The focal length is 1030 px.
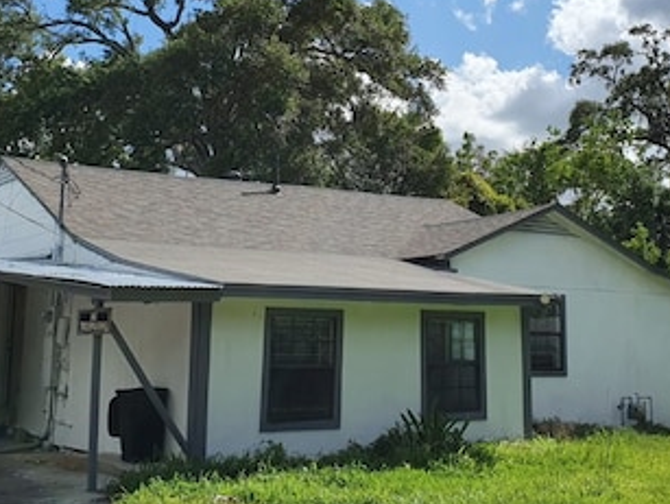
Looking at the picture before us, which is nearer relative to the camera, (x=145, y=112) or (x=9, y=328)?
(x=9, y=328)

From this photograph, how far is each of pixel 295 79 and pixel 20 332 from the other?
645 inches

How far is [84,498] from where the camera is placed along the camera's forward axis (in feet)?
35.1

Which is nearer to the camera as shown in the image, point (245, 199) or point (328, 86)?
point (245, 199)

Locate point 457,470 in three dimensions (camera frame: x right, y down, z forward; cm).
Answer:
(140, 245, 1195)

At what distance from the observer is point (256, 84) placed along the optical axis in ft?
104

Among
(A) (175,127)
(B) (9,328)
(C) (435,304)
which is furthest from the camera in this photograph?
(A) (175,127)

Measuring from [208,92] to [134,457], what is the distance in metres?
20.6

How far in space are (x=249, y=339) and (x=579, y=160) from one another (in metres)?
24.6

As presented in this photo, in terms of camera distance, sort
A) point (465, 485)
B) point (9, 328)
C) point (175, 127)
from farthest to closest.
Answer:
point (175, 127), point (9, 328), point (465, 485)

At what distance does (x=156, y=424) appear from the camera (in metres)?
12.5

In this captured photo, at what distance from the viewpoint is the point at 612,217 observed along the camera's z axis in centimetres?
3175

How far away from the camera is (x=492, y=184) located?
42.0 m

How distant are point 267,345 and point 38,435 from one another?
16.7ft

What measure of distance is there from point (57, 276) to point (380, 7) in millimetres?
26192

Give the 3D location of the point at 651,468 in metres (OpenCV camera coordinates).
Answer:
(3.79, 2.58, 12.43)

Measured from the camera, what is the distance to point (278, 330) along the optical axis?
12.8m

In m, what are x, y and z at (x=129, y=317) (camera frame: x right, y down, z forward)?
(-2.63, 0.82, 13.78)

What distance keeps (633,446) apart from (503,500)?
568cm

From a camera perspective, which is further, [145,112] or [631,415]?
[145,112]

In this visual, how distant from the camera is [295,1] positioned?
35078 mm

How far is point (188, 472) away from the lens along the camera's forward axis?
1114cm

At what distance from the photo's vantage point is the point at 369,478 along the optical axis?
1118cm
